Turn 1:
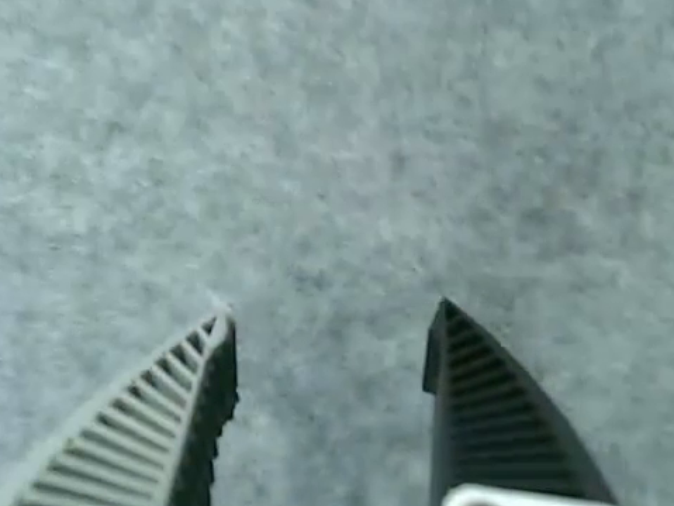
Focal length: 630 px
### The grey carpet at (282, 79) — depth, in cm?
20.6 centimetres.

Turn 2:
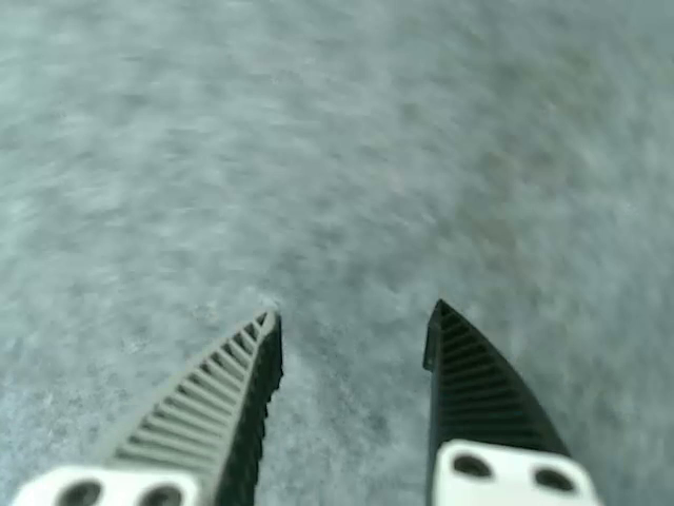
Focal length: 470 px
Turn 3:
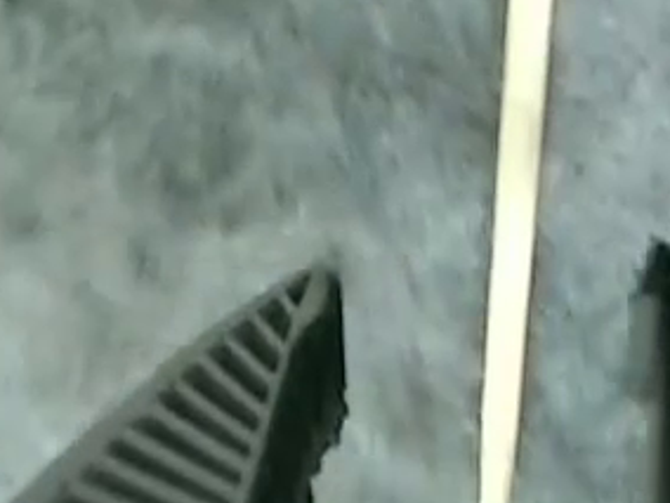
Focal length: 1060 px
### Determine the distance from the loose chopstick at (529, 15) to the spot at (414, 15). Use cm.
1.5 centimetres.

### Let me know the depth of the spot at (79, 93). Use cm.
15.1 centimetres.

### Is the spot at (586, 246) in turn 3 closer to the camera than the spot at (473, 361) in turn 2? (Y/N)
N.

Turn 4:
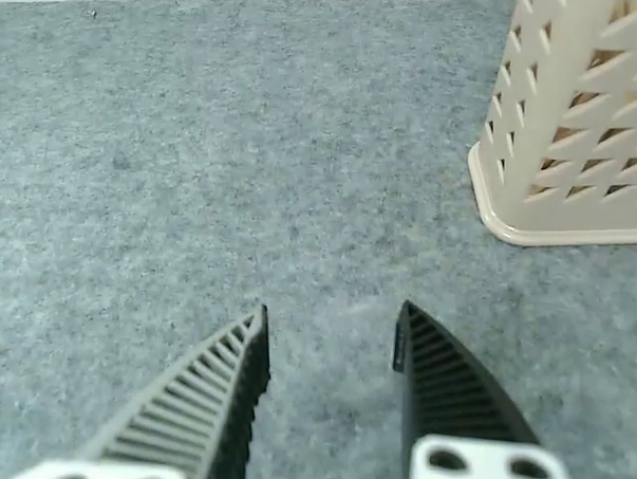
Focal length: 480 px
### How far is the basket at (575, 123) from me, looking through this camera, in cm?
17.9 centimetres.

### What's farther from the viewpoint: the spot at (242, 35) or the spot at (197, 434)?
The spot at (242, 35).

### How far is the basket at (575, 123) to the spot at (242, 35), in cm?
25.1 centimetres.

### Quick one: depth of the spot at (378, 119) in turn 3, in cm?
14.6 centimetres.

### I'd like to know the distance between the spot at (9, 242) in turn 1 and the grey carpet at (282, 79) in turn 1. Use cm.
9.8 centimetres.

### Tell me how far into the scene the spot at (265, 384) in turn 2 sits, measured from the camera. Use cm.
11.0 centimetres.

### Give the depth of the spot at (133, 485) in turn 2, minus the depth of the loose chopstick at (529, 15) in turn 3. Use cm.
-6.4 centimetres.

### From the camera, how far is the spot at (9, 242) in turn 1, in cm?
18.5 centimetres.

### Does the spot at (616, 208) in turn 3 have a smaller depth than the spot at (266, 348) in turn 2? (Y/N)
N.

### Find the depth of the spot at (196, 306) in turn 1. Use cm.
18.2 centimetres.

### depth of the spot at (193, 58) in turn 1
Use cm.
20.6 centimetres.

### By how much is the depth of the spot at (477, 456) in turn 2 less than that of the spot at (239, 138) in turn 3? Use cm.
7.6 centimetres.

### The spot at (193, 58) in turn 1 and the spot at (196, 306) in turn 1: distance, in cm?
8.3 centimetres.

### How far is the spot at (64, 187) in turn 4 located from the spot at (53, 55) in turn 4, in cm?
15.3 centimetres.

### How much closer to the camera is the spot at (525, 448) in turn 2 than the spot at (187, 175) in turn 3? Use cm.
7.4 centimetres.

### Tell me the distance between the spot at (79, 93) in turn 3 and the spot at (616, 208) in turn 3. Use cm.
7.7 centimetres.

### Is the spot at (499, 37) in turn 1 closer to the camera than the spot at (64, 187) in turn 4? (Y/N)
Y.

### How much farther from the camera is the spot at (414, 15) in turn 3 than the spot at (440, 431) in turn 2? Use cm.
5.1 centimetres.

